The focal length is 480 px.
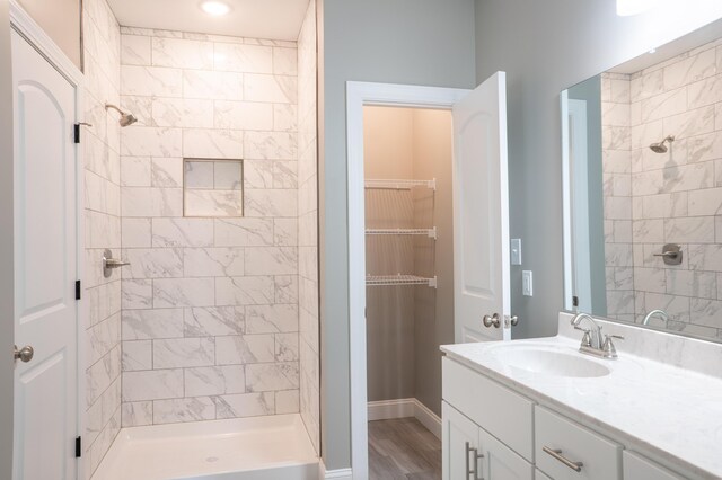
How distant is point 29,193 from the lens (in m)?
1.83

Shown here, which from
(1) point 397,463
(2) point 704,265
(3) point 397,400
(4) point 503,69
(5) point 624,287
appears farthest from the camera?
(3) point 397,400

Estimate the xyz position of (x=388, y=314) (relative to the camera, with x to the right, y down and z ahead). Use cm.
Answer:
(21, 58, 375)

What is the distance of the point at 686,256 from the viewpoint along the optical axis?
1530 millimetres

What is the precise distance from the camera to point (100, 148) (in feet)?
8.79

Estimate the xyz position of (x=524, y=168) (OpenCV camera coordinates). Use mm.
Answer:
(784, -345, 2332)

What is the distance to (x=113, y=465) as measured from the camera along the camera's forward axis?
2717 millimetres

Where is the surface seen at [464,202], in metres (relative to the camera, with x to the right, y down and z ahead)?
(0.54, -0.20, 2.54)

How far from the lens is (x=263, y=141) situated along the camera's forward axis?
3389mm

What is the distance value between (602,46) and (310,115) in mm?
1586

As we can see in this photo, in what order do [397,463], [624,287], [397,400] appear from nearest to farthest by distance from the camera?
[624,287]
[397,463]
[397,400]

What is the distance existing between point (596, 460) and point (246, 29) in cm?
314

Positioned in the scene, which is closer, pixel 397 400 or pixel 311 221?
pixel 311 221

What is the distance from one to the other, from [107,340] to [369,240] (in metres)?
1.89

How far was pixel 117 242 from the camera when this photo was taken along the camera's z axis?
10.1 ft

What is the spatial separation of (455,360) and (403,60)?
1669mm

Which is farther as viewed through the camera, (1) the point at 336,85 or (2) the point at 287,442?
(2) the point at 287,442

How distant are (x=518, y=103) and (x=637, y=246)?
3.28 ft

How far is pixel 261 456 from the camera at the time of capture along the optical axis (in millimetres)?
2848

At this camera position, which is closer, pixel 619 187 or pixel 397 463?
pixel 619 187

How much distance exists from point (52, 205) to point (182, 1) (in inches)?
59.3

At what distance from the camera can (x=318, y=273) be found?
106 inches

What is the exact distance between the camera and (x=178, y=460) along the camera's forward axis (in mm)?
2834
